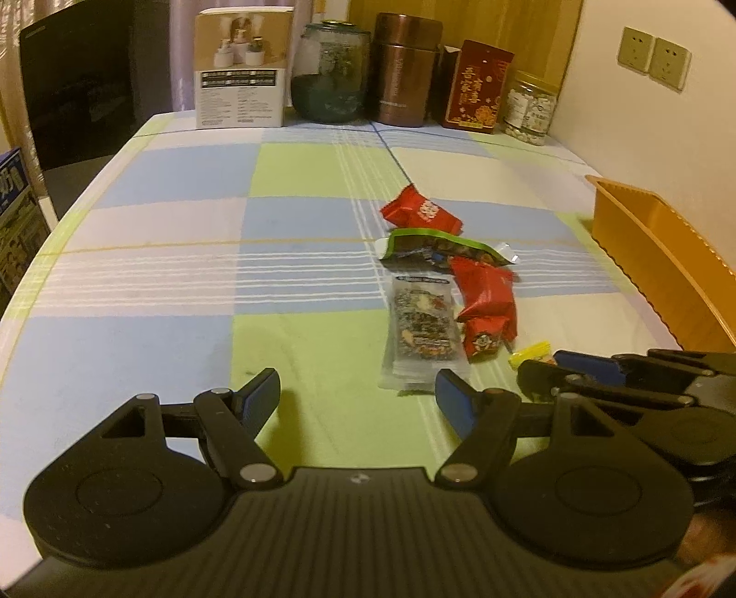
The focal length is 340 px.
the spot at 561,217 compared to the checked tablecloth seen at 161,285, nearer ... checked tablecloth seen at 161,285
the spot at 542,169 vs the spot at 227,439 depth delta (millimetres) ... 408
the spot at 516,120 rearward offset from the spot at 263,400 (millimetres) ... 439
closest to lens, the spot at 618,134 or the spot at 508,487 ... spot at 508,487
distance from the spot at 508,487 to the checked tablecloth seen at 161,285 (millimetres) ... 236
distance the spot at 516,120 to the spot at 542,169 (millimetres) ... 157
